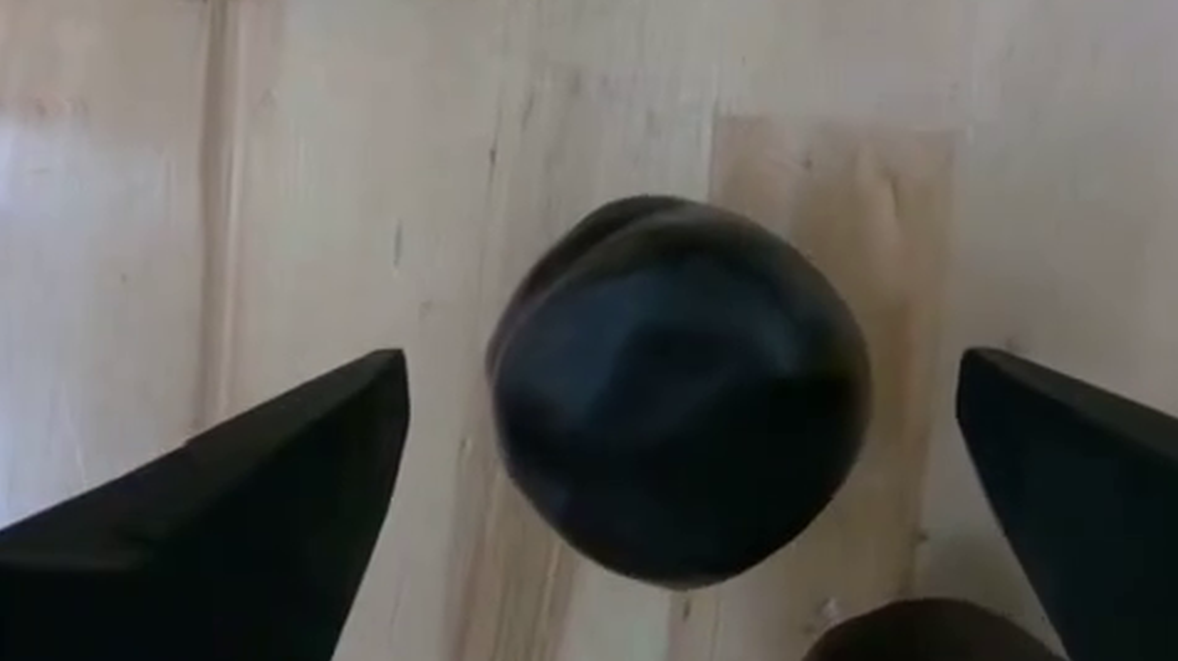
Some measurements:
the dark fruit at (676, 355) - width	52 mm
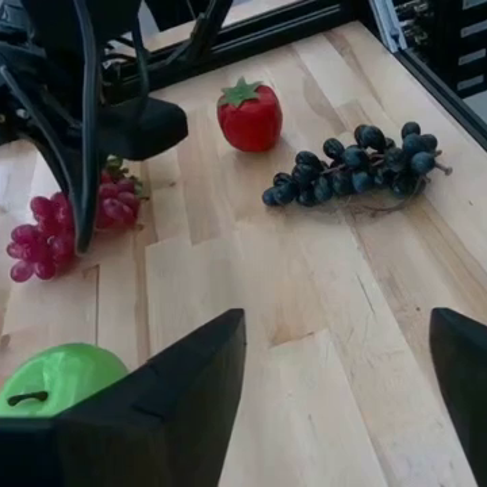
the red fruit at (249, 108) - width	61 mm
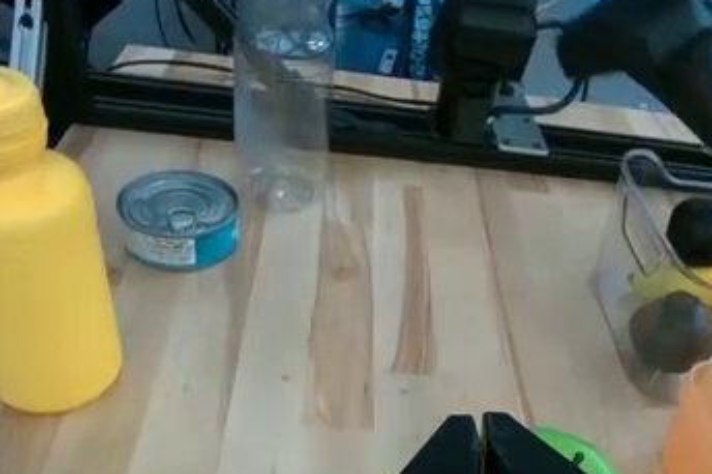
the small tin at (179, 203) - width	77 mm
